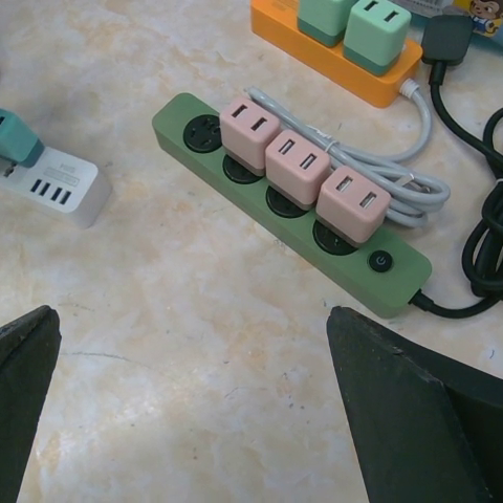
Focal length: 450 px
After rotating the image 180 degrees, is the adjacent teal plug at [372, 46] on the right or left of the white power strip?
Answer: left
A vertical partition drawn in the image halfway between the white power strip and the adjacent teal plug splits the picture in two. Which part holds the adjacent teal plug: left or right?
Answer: right
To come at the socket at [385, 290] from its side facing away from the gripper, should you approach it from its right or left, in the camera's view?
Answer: right
